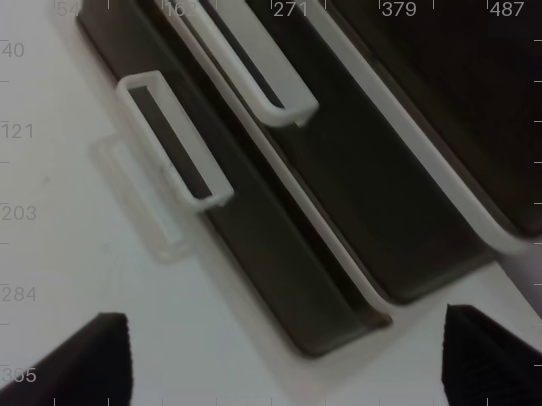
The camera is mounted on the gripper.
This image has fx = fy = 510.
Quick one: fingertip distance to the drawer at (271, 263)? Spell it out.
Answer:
Twenty-four centimetres
